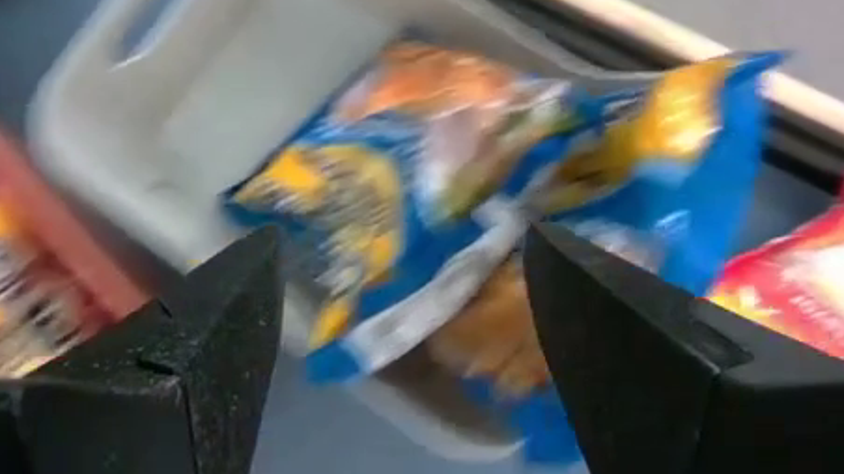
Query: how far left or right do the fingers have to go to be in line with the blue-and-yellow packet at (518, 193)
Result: Approximately 3.3 cm to the right.
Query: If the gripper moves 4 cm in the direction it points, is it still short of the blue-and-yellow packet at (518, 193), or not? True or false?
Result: True.
